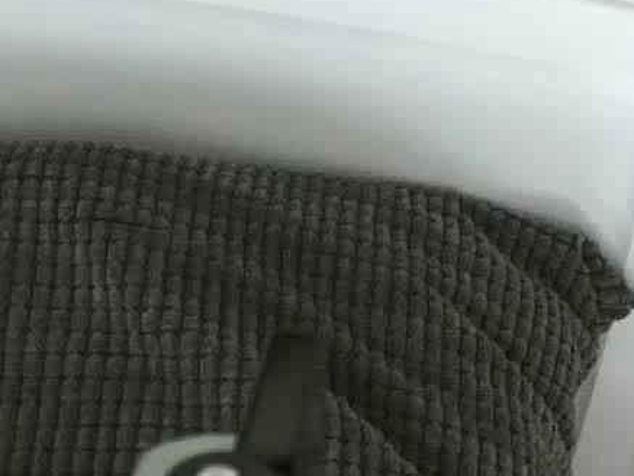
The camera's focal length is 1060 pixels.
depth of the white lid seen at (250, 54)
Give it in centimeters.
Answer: It's 61.1 cm away.
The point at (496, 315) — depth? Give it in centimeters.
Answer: Roughly 58.1 cm.
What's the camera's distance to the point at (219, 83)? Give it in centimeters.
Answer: Roughly 61.9 cm from the viewpoint.
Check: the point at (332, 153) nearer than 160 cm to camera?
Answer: Yes
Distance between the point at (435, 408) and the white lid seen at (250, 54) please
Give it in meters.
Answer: Around 0.227 m.
